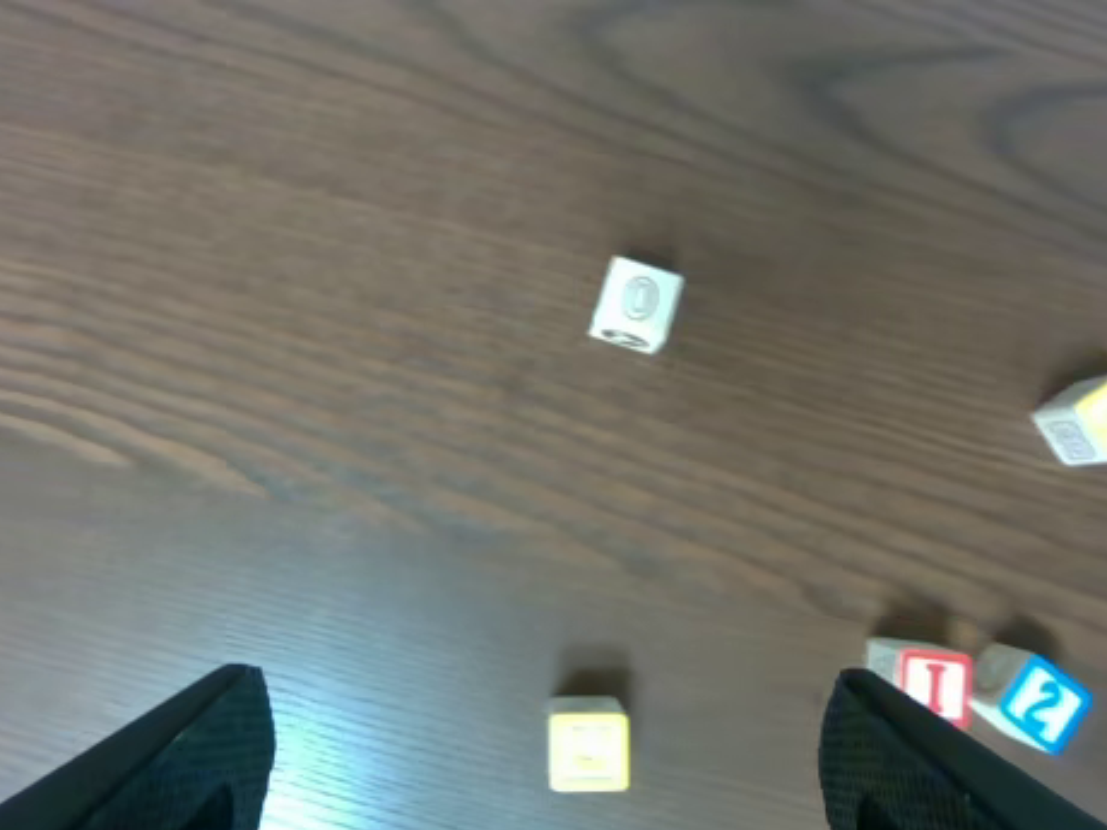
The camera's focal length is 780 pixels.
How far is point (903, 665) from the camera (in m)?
0.315
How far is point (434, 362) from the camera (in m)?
0.353
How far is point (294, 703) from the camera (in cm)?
33.5
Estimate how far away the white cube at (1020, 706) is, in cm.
32.5
